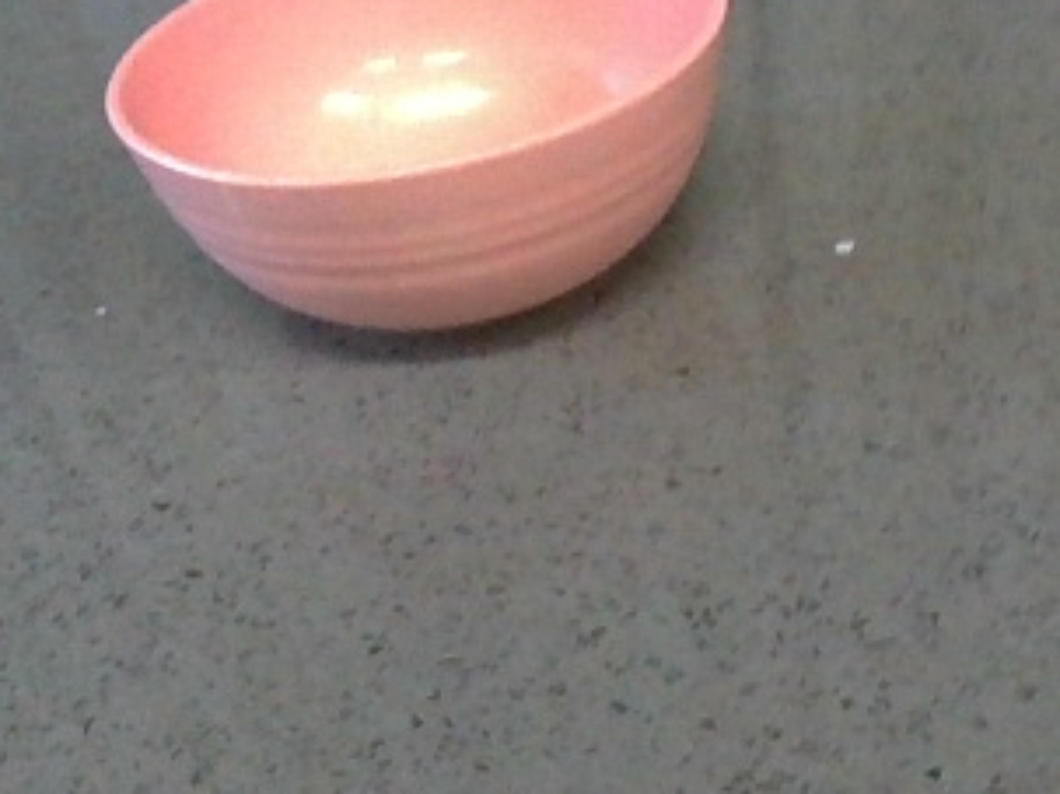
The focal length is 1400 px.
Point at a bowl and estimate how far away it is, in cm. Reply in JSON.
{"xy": [421, 110], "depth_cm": 36.3}
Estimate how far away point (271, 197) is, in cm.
25.8
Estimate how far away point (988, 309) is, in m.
0.291
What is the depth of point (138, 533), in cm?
27.2
